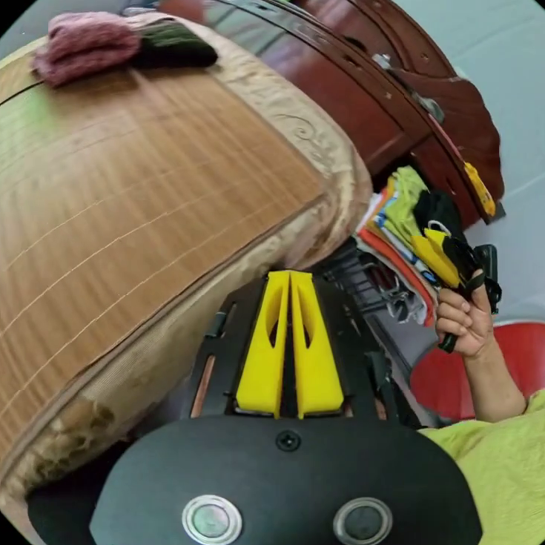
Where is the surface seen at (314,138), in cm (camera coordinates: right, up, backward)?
(12.9, 43.9, -59.7)

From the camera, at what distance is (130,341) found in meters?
0.206

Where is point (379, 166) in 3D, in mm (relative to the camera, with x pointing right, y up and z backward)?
(377, 385, -638)

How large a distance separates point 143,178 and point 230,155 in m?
0.201

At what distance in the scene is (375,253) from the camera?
583 millimetres

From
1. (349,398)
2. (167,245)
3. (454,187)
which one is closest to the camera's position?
(349,398)

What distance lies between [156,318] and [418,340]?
5.754ft

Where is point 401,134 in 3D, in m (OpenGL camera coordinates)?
(0.447, 0.495, -0.562)

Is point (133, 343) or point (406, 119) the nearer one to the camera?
point (133, 343)

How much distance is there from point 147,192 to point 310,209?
1.116 feet

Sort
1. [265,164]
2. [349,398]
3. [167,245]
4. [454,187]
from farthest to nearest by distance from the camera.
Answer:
[454,187]
[265,164]
[167,245]
[349,398]

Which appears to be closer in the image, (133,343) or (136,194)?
(133,343)

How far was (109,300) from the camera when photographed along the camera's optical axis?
0.209 metres

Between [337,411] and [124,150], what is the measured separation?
45.4 cm

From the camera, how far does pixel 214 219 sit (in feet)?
1.093

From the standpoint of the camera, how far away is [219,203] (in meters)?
0.351

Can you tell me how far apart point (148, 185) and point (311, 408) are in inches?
14.40

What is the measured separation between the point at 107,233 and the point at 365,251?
2.149ft

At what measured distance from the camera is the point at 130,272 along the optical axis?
235 millimetres

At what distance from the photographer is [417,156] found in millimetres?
575

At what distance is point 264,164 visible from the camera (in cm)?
46.1

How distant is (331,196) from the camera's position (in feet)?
1.796
